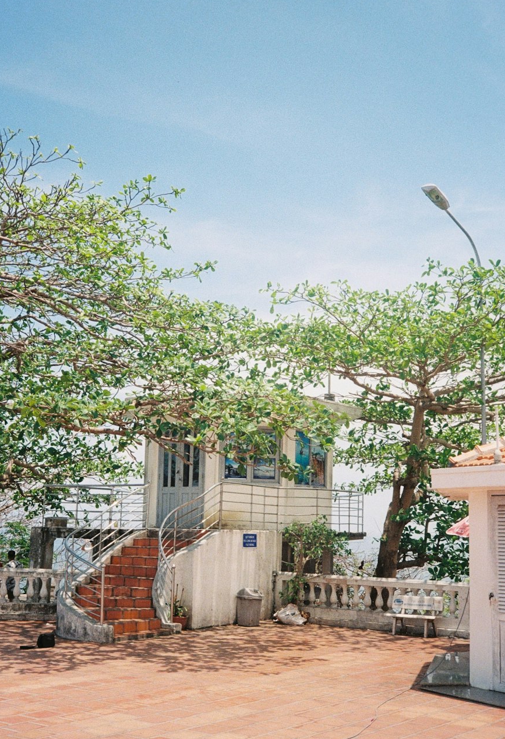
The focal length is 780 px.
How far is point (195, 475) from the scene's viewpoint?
716 inches

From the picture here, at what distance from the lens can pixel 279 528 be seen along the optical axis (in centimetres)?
1799

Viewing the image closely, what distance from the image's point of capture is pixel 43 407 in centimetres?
1162

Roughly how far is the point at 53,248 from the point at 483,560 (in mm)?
8469

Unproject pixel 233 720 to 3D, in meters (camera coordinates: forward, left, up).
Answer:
(7.77, 0.19, -3.54)

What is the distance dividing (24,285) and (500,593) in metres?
9.08

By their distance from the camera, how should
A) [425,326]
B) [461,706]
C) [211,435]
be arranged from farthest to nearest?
[425,326]
[211,435]
[461,706]

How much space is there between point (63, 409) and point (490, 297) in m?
9.04

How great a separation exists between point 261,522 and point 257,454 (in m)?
5.23

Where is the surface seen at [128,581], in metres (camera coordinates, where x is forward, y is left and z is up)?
(14.52, 2.33, -3.98)

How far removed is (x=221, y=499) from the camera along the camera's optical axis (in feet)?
54.0

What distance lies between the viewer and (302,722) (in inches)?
305

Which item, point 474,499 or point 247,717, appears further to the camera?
point 474,499

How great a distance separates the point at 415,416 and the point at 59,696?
11.6m

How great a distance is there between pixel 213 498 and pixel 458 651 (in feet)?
22.4

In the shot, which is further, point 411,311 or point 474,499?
point 411,311

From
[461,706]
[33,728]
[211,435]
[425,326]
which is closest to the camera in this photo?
[33,728]

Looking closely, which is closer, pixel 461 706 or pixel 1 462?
pixel 461 706

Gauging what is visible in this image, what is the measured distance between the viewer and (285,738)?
7.14 metres

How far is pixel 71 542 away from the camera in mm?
14594

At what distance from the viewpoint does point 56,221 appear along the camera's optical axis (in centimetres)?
1300

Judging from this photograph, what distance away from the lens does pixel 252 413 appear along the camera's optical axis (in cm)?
1212

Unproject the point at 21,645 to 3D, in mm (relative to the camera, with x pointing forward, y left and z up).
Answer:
(12177, 3642, -4349)
